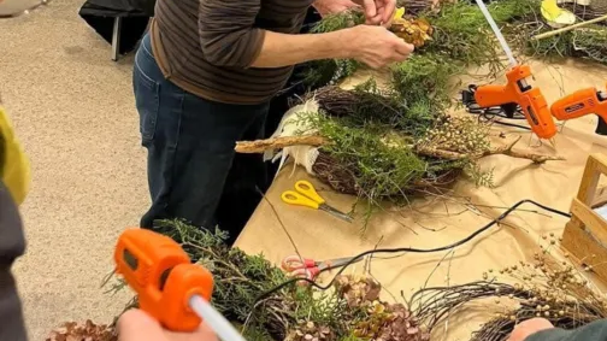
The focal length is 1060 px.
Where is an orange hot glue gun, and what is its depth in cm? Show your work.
Position in the image: (161, 277)
Opposite edges: (123, 231), (199, 323)
Size in the image = √((199 − 123)² + (323 − 231)²) = 119 px
Physical size ≈ 12.5 cm
Distance from the camera = focal length × physical size ÷ size in the image = 1060 × 12.5 ÷ 119 = 111.3 cm
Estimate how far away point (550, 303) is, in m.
1.52
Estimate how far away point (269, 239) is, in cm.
162.8
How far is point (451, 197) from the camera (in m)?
1.78
